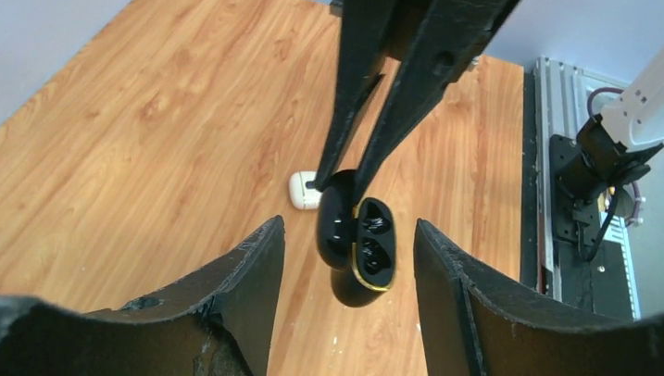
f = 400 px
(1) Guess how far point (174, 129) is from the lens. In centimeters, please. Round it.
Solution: 57 cm.
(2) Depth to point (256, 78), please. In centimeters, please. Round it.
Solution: 64 cm from the camera.
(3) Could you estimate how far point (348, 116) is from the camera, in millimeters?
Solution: Looks like 166 mm.
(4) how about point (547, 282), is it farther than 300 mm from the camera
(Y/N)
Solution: Y
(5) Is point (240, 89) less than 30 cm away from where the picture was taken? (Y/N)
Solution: N
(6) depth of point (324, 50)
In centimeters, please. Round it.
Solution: 70 cm or so.
